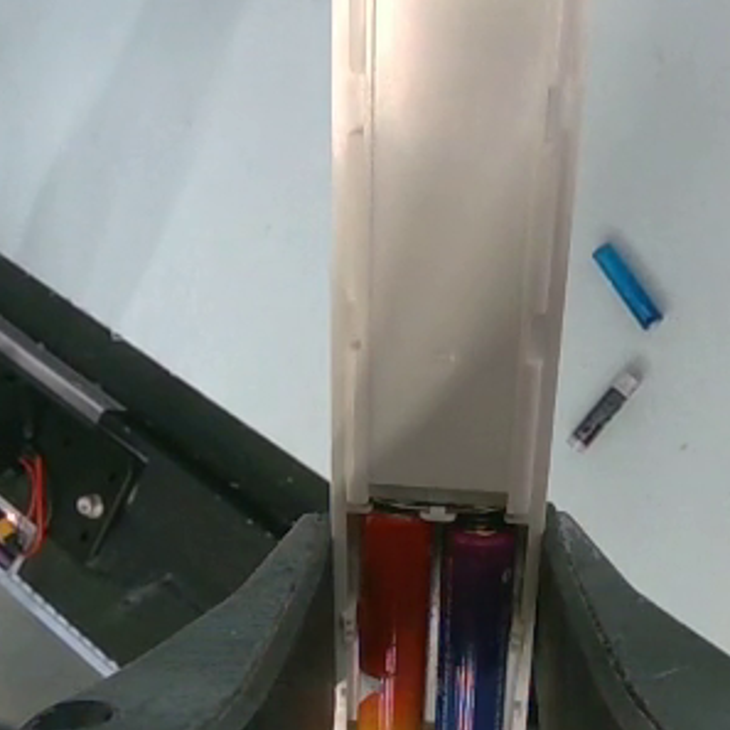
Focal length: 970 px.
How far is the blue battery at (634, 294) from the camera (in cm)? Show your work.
Real span ≈ 4.3 cm
Edges: (600, 246), (654, 322)
Span in the image = √((654 - 600)² + (322 - 246)²) = 93 px
Depth = focal length × real span / span in the image = 970 × 4.3 / 93 = 44.8 cm
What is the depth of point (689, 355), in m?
0.429
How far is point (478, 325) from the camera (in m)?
0.123
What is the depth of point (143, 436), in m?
0.539
